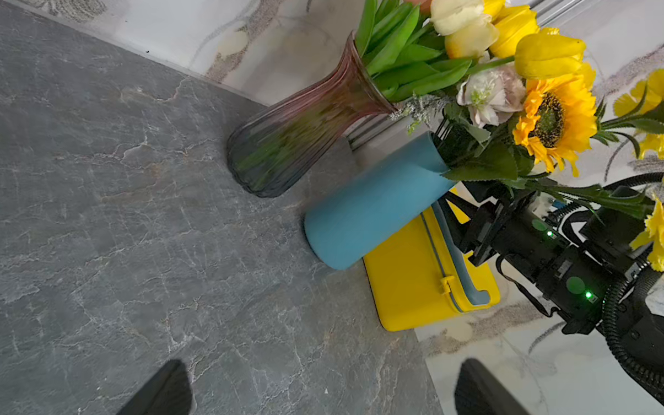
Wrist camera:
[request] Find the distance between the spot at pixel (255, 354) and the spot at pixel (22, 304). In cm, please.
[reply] 20.6 cm.
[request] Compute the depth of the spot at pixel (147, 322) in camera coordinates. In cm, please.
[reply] 31.1 cm.
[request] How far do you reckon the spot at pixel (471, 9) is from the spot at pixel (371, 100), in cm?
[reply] 11.7 cm.
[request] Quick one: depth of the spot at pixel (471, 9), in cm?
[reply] 29.7 cm.
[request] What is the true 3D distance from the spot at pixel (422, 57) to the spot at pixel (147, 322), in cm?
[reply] 32.4 cm.
